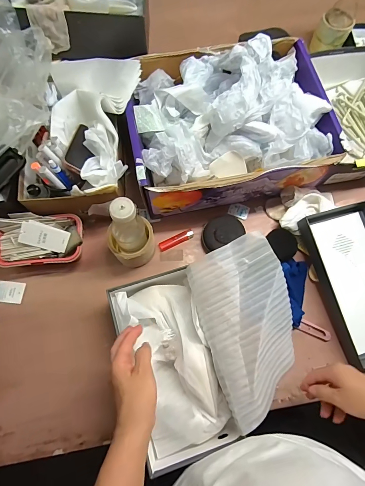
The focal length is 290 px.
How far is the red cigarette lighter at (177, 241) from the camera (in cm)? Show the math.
Endpoints: (158, 248), (193, 231)
Actual size ≈ 8.5 cm
Apparent size = √((193 - 158)² + (248 - 231)²) = 39 px
Depth = focal length × actual size / apparent size = 290 × 8.5 / 39 = 63.2 cm
